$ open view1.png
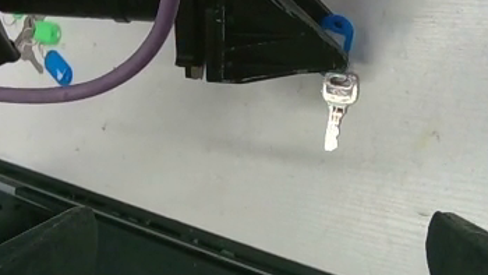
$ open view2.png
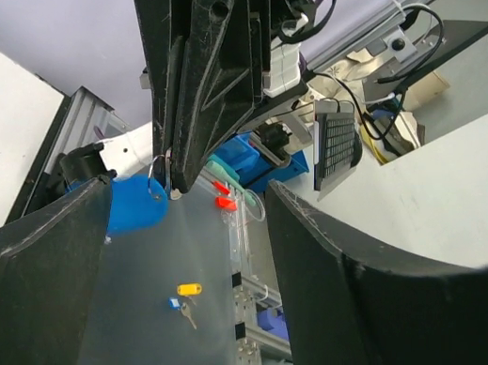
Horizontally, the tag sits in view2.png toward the left.
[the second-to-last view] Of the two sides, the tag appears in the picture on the right.
